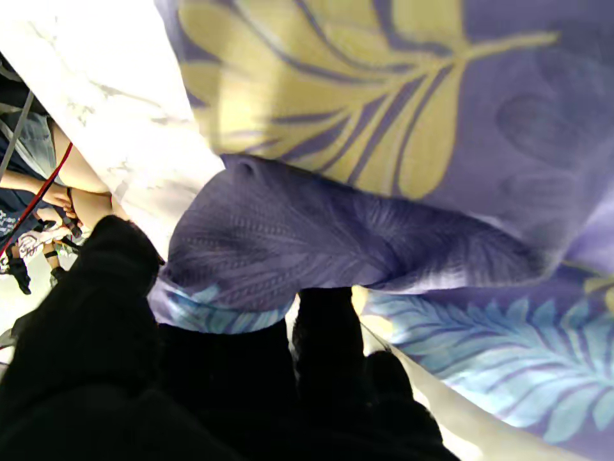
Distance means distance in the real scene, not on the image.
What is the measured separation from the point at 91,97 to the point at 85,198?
97.6 centimetres

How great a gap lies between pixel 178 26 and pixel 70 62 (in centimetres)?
8.0

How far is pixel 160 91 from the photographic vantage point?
0.491 ft

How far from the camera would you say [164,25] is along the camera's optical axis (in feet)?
0.374

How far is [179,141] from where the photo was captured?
187 millimetres

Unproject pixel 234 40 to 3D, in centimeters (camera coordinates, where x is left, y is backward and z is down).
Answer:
(2.3, -11.0, -5.9)

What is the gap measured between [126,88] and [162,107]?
0.018 meters

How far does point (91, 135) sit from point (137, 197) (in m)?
0.106

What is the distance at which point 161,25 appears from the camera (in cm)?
11.4

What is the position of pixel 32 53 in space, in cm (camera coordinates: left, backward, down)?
(13.2, -15.5, -8.6)

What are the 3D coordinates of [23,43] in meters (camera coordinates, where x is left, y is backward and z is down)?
(0.132, -0.150, -0.088)

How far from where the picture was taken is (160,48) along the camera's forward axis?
0.125 m

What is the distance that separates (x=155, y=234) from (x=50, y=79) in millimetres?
289

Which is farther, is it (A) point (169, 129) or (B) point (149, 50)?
(A) point (169, 129)

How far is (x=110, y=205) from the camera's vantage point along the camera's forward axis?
38.43 inches

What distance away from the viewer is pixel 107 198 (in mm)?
989

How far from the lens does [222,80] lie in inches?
5.02

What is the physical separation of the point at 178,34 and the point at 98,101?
0.092m

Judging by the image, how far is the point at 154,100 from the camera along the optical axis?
158mm
